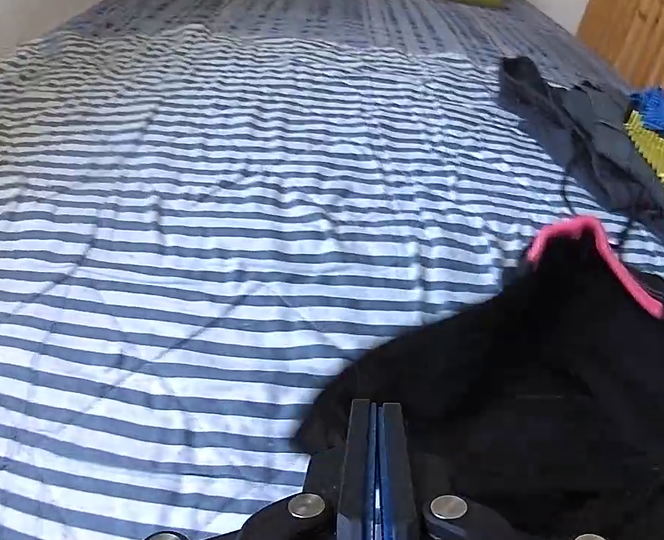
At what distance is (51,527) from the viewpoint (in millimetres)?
207

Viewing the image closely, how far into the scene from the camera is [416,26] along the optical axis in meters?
0.926

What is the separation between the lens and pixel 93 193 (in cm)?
41.4

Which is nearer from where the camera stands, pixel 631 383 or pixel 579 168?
pixel 631 383

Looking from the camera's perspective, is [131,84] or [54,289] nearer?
[54,289]

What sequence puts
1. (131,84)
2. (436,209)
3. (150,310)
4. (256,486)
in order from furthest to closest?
(131,84), (436,209), (150,310), (256,486)

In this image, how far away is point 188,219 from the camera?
0.395m

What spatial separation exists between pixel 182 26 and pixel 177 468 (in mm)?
816

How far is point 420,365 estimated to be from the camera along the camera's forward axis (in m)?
0.283

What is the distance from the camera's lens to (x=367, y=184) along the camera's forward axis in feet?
1.502

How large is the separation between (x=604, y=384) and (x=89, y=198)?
475 mm

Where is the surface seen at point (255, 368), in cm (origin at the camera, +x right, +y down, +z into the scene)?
(-5.3, 6.6, 30.4)

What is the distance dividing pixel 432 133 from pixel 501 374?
35.6 centimetres

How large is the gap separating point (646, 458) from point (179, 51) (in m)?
0.809

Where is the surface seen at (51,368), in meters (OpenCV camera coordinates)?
(-0.202, 0.067, 0.280)

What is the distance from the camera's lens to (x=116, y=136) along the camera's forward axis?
0.486 metres

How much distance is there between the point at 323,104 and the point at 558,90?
34.0cm

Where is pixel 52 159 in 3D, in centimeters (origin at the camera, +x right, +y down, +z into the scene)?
(-32.3, -12.9, 44.8)

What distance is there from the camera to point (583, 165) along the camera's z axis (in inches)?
19.98

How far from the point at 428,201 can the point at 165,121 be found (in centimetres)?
32.6

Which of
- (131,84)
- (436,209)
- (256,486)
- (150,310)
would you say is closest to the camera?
(256,486)

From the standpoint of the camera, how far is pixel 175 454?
25.6 centimetres
